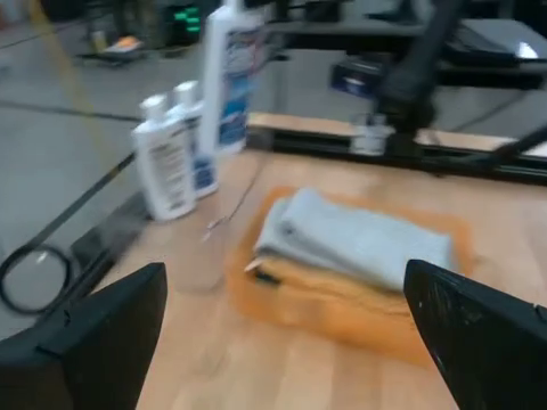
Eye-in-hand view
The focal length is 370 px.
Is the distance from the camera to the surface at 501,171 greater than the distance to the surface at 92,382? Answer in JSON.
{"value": true}
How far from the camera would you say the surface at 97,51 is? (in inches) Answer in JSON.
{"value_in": 155.5}
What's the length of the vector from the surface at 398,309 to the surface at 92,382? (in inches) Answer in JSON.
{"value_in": 14.7}
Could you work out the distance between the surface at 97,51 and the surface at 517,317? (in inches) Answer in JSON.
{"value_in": 184.5}
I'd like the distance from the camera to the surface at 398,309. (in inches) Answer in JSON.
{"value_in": 15.4}
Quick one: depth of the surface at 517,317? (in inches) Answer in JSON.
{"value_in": 2.9}
